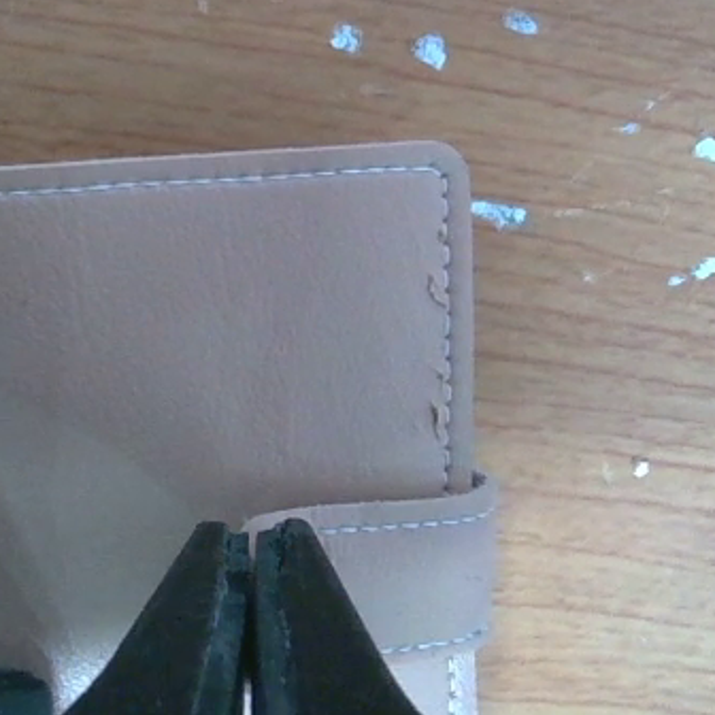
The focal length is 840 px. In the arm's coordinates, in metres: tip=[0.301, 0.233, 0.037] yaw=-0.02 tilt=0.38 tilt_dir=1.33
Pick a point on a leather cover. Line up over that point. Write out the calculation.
Leather cover: pixel (128, 352)
Where the gripper would land: (245, 471)
Offset right in the picture: about -0.014 m
Offset up in the picture: about 0.023 m
Picture right, in the arm's axes = (cos(yaw), sin(yaw)) = (cos(-0.02), sin(-0.02)) = (1.000, -0.020)
Picture up, in the arm's axes = (-sin(yaw), cos(yaw)) = (0.020, 1.000)
Move = offset right * picture right + offset up * picture up = -0.014 * (1.000, -0.020) + 0.023 * (0.020, 1.000) = (-0.014, 0.023) m
Goal = tip + move = (0.301, 0.233) + (-0.014, 0.023) = (0.287, 0.256) m
Distance to move = sqrt((-0.014)^2 + 0.023^2) = 0.027 m
Lined up before the move (within 0.02 m)? 0.027 >= 0.02, so no
